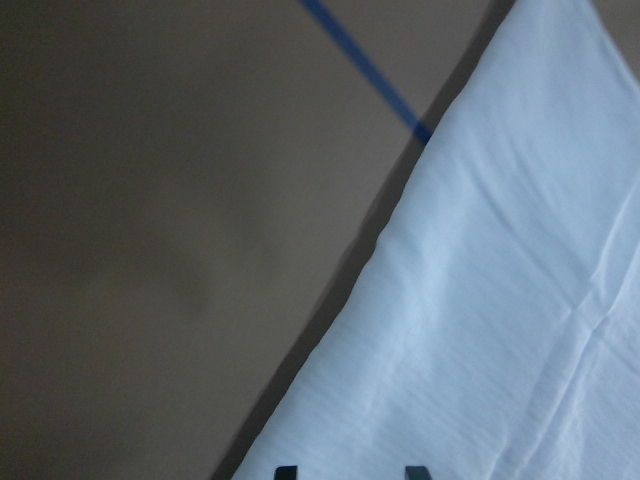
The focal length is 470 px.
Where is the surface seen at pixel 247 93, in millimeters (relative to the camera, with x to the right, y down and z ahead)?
(-33, -67, 208)

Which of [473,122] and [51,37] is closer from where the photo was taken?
[51,37]

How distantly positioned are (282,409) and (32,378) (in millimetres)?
105

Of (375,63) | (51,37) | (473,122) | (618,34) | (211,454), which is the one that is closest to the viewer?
(51,37)

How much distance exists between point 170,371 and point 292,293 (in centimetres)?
6.3

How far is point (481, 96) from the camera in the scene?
256 mm

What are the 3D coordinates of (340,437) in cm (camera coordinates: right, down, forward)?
(1.0, 9.5, 22.6)

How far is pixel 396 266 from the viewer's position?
0.779ft

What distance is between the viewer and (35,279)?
7.02 inches

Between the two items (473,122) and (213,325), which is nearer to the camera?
(213,325)

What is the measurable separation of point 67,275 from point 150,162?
5.5 cm

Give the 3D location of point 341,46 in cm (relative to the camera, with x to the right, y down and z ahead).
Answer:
(1.0, -9.5, 22.6)

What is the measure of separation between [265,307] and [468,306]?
0.373ft

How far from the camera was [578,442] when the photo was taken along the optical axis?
0.291m

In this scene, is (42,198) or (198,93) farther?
(198,93)

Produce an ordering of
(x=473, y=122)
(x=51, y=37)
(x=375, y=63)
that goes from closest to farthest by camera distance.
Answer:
(x=51, y=37)
(x=375, y=63)
(x=473, y=122)

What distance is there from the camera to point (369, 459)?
234 millimetres

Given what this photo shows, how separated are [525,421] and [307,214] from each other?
0.181 m

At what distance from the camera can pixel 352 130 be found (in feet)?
0.753

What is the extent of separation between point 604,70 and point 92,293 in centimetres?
31.9

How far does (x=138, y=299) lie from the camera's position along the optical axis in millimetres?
193

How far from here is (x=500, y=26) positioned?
26.2 cm

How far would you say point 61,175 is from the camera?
180 mm
